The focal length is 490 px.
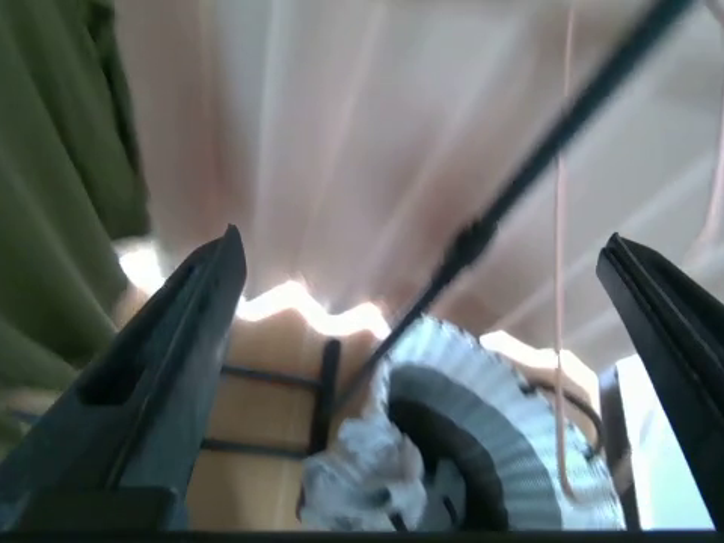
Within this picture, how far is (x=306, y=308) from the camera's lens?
45.85 inches

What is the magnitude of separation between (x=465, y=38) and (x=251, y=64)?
257mm

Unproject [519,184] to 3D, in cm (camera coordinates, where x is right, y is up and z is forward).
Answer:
(11.6, 6.3, 35.3)

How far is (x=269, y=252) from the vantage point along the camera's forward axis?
100.2cm

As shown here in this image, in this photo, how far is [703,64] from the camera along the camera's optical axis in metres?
0.567

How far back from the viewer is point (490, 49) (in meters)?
0.558

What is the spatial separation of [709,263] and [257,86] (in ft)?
2.846

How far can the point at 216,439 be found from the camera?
40.08 inches

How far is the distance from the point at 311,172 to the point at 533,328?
706mm

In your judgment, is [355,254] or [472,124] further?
[355,254]

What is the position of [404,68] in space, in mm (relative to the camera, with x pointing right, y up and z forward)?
(53, 244, 591)

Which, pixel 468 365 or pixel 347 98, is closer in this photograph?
pixel 347 98

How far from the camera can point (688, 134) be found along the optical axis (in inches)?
26.31

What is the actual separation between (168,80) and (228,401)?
667 millimetres

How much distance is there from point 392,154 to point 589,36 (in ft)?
0.974

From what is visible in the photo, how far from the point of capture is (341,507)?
61.9cm

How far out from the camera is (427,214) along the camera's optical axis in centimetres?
85.3

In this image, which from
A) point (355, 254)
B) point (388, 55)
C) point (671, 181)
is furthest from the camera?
point (355, 254)

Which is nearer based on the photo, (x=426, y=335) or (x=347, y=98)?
(x=347, y=98)

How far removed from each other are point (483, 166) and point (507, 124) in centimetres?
9.3

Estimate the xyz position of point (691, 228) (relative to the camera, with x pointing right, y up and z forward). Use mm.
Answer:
(587, 76, 835)

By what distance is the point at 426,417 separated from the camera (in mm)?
1045

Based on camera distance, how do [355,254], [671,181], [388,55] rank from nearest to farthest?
[388,55] < [671,181] < [355,254]
